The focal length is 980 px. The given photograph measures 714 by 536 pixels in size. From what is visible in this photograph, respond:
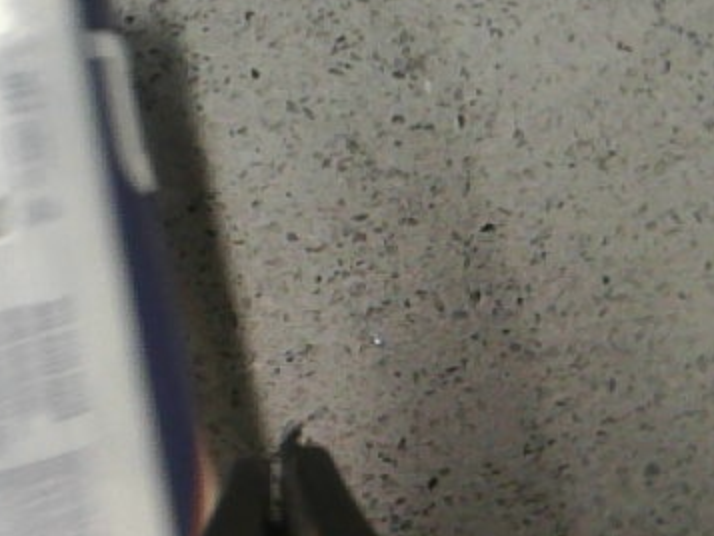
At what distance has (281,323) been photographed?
0.227 m

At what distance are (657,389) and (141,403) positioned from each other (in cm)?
13.0

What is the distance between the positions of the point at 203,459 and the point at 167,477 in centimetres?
1.3

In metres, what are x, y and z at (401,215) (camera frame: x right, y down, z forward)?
(0.010, -0.012, 0.231)

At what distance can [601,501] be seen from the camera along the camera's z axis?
0.769 ft

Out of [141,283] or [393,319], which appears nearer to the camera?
[141,283]

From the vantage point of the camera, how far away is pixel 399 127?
0.231 metres

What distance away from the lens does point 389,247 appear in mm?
230

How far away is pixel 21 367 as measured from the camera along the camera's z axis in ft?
0.483

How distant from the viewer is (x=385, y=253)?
0.230m

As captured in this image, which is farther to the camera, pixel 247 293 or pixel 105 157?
pixel 247 293

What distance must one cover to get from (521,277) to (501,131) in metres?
0.034

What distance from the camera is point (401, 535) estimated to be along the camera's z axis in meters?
0.229

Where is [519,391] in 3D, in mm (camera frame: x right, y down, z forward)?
(37, 28, 233)

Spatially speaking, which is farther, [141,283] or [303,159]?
[303,159]

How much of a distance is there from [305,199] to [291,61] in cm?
3.2

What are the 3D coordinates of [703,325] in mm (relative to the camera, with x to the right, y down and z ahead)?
(79, 13, 238)

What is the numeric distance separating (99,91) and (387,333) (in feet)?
0.315

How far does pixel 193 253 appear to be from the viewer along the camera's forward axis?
0.738 feet

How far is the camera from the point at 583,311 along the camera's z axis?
9.25 inches

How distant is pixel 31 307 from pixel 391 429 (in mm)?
104
